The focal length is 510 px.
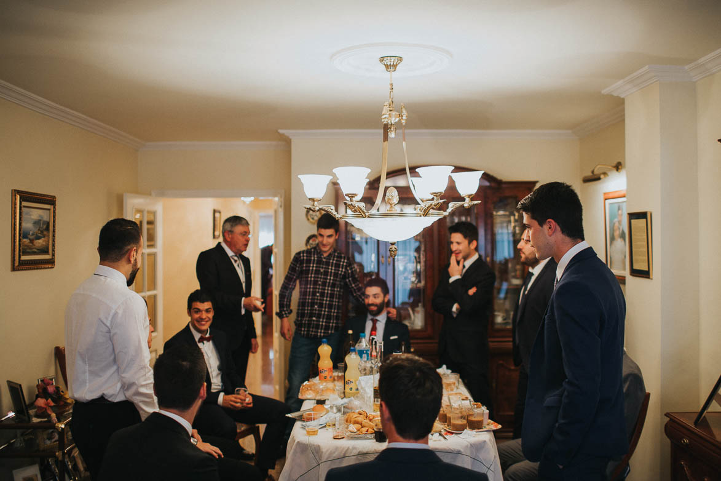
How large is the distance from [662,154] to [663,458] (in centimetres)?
177

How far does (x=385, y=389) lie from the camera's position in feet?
4.61

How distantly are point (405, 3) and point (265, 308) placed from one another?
8.27m

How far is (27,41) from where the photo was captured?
2.48m

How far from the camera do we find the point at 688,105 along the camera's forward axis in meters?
2.98

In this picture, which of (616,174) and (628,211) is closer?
(628,211)

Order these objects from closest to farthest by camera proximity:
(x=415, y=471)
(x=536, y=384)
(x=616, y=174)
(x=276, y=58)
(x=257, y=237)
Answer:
(x=415, y=471)
(x=536, y=384)
(x=276, y=58)
(x=616, y=174)
(x=257, y=237)

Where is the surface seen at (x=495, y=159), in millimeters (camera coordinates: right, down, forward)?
(1240, -747, 4680)

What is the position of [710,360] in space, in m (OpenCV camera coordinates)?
(1.97, 0.67, 2.87)

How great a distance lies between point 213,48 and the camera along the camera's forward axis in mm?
2564

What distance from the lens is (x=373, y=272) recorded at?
4.37 m

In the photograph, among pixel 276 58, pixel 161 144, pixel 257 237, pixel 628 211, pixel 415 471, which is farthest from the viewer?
pixel 257 237

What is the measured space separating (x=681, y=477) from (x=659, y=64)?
7.15 feet

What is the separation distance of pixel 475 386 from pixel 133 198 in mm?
3340

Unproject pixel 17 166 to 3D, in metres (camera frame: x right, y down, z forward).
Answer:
(-2.29, -0.49, 3.41)

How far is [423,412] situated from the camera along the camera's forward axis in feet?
4.48

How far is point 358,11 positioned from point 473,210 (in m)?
2.52

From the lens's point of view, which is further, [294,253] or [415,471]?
[294,253]

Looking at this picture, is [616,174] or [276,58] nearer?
[276,58]

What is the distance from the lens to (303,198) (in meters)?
4.61

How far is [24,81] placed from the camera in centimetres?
312

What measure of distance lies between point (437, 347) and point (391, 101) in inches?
96.7

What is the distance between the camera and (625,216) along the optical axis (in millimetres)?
3791
